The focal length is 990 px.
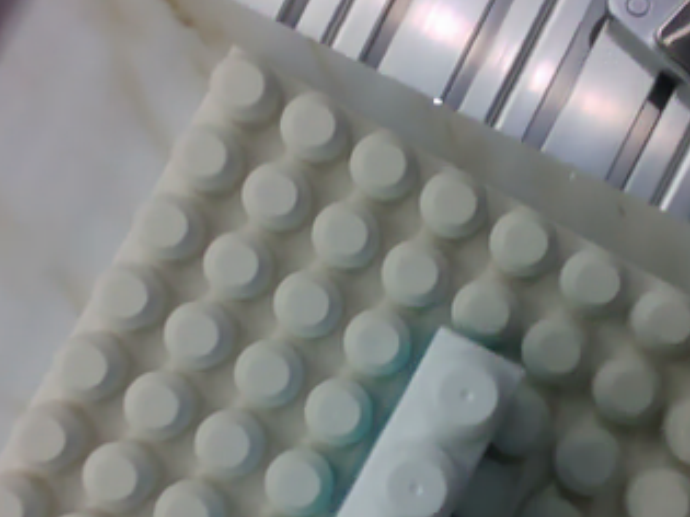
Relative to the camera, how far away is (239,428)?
0.38 meters

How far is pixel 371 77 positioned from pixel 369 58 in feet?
0.03

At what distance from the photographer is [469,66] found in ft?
1.43

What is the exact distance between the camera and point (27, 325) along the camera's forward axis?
431 millimetres

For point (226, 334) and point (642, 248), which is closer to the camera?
point (226, 334)

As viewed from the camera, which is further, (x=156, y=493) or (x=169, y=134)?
(x=169, y=134)

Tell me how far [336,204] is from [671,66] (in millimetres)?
156

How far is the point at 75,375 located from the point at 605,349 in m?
0.21

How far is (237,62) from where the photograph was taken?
0.40 metres

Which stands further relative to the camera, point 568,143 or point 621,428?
point 568,143

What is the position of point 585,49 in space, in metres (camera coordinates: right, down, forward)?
(0.106, -0.091, 0.434)

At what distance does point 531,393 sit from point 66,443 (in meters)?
0.18

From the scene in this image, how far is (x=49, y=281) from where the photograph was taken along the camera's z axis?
432 millimetres

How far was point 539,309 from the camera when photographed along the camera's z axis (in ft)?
1.28

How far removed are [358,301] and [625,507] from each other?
13.4 centimetres

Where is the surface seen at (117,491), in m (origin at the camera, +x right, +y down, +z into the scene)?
(-0.088, 0.090, 0.383)

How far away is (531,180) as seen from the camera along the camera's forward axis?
0.43m

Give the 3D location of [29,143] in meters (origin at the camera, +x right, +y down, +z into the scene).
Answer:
(-0.136, -0.049, 0.437)

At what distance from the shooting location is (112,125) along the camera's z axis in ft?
1.43

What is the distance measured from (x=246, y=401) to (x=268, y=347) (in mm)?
24

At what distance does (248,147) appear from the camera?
1.311 feet
